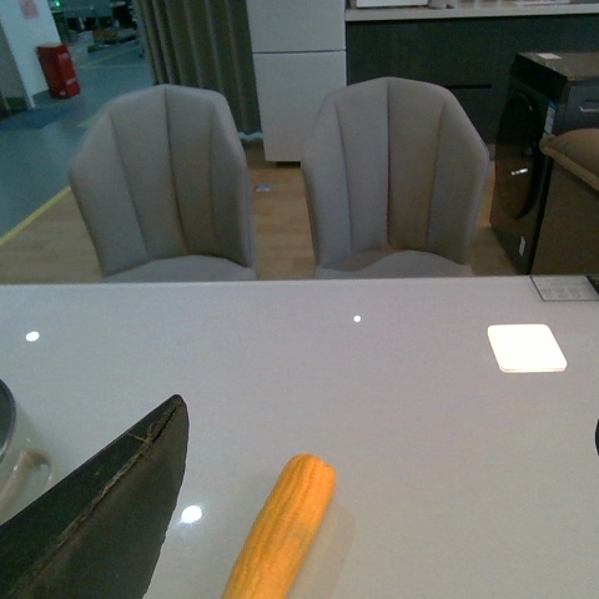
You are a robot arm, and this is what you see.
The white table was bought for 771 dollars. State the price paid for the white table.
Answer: 771 dollars
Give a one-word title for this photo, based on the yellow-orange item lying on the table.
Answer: Corn
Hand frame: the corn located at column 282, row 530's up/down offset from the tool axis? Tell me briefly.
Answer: Looks like 27.8 centimetres down.
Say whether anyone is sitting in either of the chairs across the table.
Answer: No, both are empty.
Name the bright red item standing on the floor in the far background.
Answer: A bin
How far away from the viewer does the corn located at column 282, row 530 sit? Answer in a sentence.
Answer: That's 38.8 centimetres.
